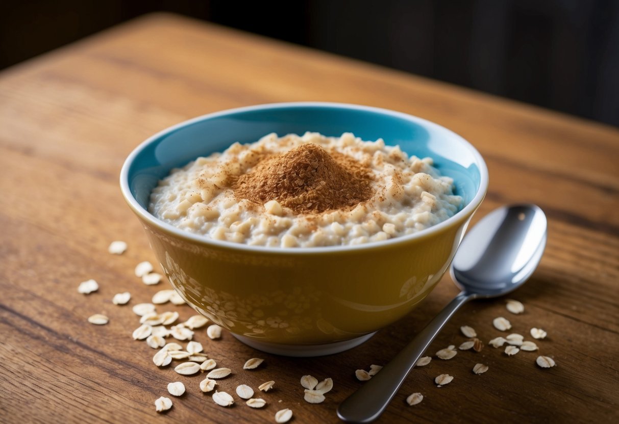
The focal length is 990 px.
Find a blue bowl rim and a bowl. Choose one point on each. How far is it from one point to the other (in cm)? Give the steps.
Blue bowl rim: pixel (301, 249), depth ≈ 37.6 cm
Bowl: pixel (303, 275), depth ≈ 38.2 cm
Offset across the image ≈ 1.0 cm
Depth offset = 38.2 − 37.6 = 0.6 cm
Total distance = √(offset across the image² + depth offset²) = √(1.0² + 0.6²) = 1.2 cm
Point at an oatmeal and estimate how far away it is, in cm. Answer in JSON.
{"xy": [305, 191], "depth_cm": 43.4}
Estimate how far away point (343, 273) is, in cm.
38.5
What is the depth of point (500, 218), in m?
0.508
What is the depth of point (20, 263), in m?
0.489
